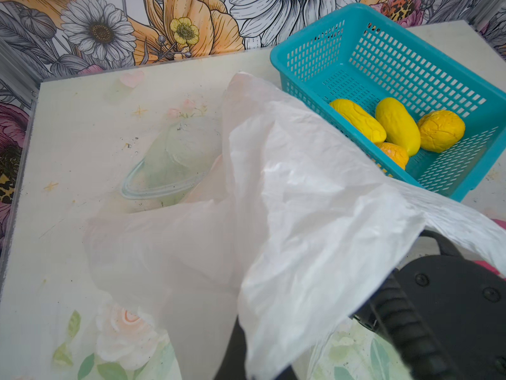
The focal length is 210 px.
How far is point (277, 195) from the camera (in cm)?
7.0
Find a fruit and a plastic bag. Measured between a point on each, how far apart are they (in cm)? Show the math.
Fruit: at (441, 125), depth ≈ 37.6 cm
Plastic bag: at (283, 240), depth ≈ 6.0 cm
Difference in the image plane ≈ 33.9 cm
Depth difference = 37.6 − 6.0 = 31.6 cm
Distance = √(difference in the image plane² + depth difference²) = √(33.9² + 31.6²) = 46.3 cm
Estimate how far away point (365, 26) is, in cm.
44.1
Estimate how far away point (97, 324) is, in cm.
29.7
